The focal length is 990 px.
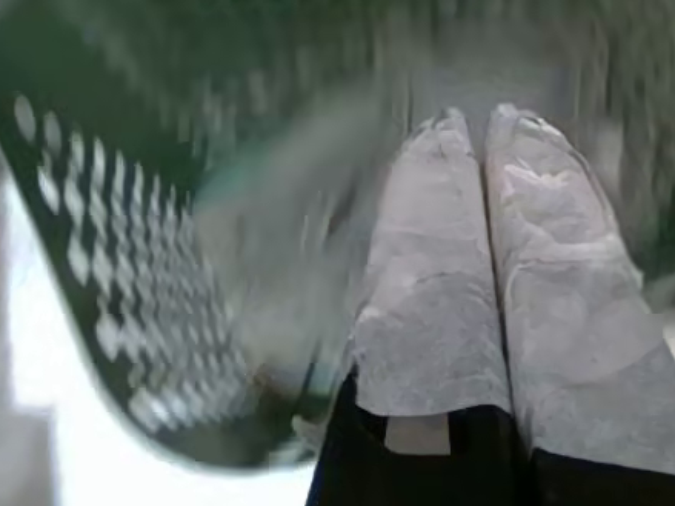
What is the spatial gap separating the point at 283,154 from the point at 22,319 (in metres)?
0.230

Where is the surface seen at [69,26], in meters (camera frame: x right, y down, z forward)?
(-0.134, -0.114, 0.503)

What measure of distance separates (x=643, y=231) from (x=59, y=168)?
393mm

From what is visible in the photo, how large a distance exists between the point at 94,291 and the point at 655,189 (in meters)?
0.393

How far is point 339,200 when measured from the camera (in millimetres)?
696

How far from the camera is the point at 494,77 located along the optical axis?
0.703m

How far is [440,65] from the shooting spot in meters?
0.708

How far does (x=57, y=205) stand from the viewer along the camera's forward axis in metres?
0.484

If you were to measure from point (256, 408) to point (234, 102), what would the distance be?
207mm

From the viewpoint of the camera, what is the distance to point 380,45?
0.682m

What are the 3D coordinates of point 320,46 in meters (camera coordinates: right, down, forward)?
(-0.010, -0.137, 0.656)

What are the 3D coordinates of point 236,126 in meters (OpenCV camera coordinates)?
(-0.070, -0.089, 0.702)

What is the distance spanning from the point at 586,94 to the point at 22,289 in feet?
1.436

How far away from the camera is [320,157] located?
2.326ft

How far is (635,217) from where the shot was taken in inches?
26.90

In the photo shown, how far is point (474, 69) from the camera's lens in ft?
2.315

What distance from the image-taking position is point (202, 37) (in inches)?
22.99

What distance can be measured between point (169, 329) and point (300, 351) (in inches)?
5.33
